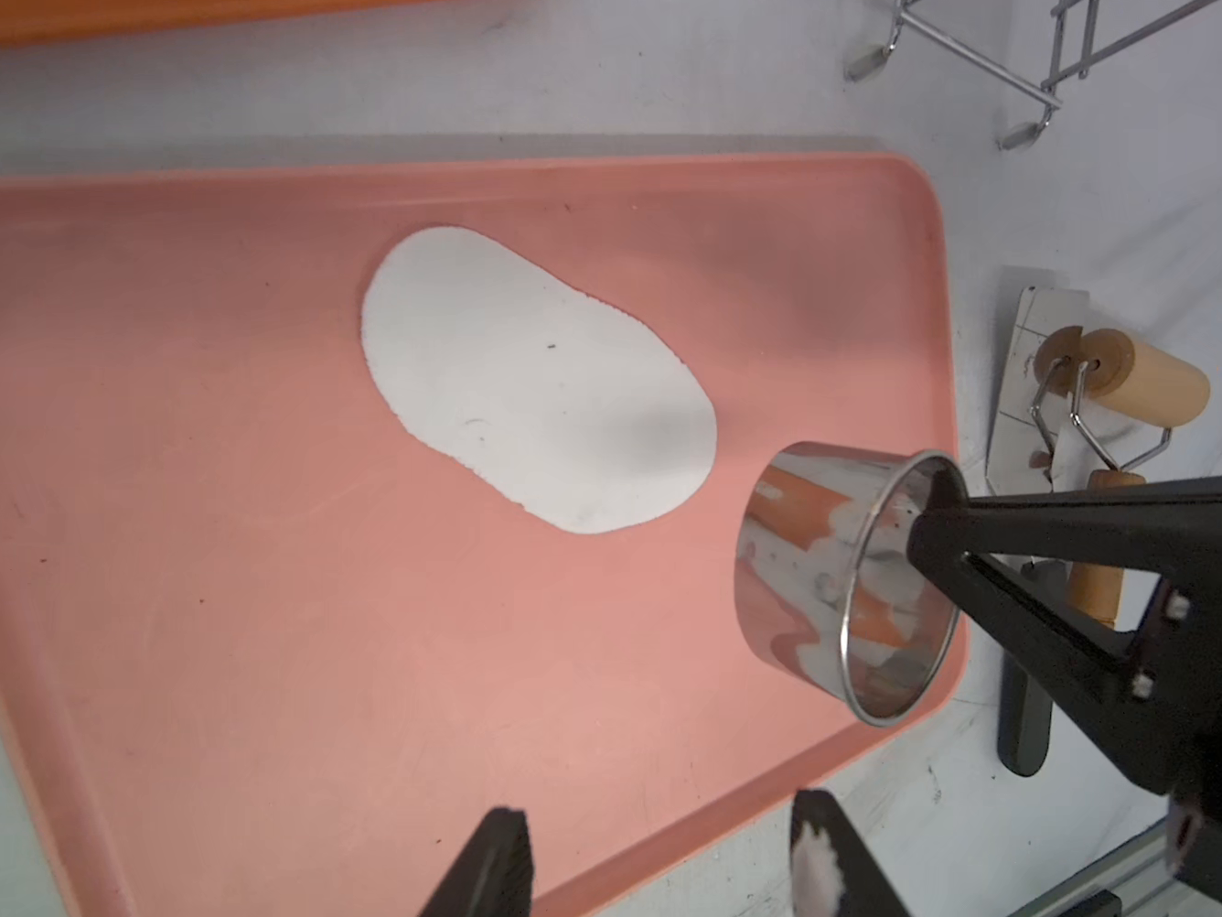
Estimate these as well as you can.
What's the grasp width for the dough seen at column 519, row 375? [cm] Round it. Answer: 8 cm
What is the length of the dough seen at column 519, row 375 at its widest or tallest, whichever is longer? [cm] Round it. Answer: 15 cm
